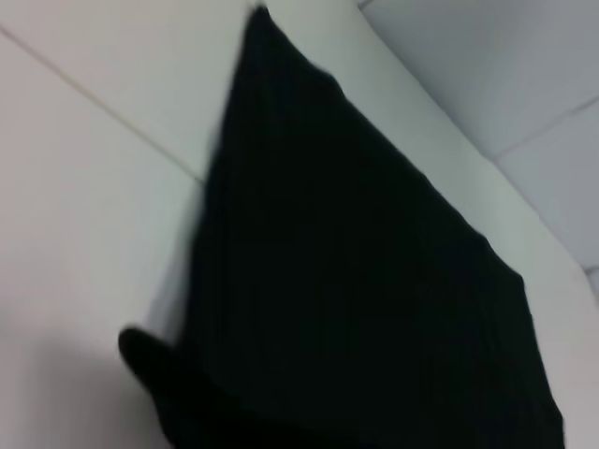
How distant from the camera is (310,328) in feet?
1.208

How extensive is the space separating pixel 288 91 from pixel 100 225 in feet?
0.900

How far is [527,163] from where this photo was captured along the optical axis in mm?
1021

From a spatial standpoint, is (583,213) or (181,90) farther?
(583,213)

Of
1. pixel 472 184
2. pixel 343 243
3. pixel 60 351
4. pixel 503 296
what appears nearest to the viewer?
pixel 60 351

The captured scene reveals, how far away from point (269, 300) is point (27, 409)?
160mm

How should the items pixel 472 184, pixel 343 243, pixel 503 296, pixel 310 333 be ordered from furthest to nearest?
1. pixel 472 184
2. pixel 503 296
3. pixel 343 243
4. pixel 310 333

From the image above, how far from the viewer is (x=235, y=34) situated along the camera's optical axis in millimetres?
507

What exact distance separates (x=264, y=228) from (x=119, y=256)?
12.0cm

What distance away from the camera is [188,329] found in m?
0.293

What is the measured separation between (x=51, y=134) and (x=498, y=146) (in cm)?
86.3

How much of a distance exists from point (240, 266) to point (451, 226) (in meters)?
0.400

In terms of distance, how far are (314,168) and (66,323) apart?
278 millimetres

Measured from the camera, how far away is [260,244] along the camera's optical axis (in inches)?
14.60

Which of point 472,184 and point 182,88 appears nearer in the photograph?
point 182,88

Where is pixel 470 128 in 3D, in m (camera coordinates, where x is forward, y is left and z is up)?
(0.980, -0.303, 0.171)

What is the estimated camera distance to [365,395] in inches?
15.04

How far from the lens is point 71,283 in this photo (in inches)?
10.11

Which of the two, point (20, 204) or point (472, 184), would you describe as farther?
point (472, 184)

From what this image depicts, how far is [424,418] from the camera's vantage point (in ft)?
1.400

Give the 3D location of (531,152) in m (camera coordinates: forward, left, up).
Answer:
(1.004, -0.415, 0.134)

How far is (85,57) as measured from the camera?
13.44 inches

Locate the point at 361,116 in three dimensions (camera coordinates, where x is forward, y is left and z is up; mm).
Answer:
(626, -75, 123)
